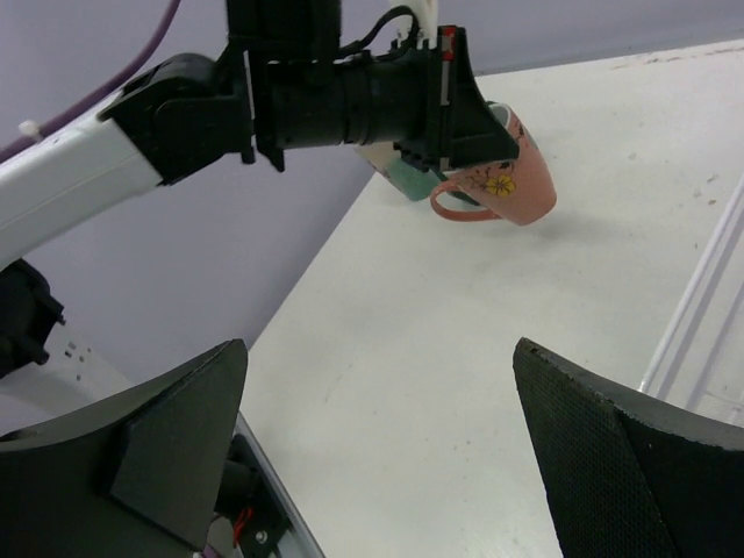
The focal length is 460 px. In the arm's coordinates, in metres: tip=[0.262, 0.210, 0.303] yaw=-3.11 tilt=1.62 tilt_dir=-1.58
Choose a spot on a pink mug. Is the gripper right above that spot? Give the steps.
Pink mug: at (515, 191)
Where the gripper would land: (646, 536)
Offset right in the image ≈ 0.018 m (measured parallel to the ground, though from here the point appears left of the landing spot)
Offset up in the image ≈ 0.264 m
Image right, in the arm's axes = (cos(yaw), sin(yaw)) = (cos(-3.11), sin(-3.11)) = (-1.000, -0.032)
Image up, in the arm's axes = (-sin(yaw), cos(yaw)) = (0.032, -1.000)
Move = offset right × image right + offset up × image up = 0.018 × (-1.000, -0.032) + 0.264 × (0.032, -1.000) = (-0.010, -0.265) m
New position = tip + move = (0.262, 0.210) + (-0.010, -0.265) = (0.252, -0.055) m
Distance to move = √((-0.010)² + (-0.265)²) = 0.265 m
Lined up (within 0.02 m)? 0.265 ≥ 0.02, so no
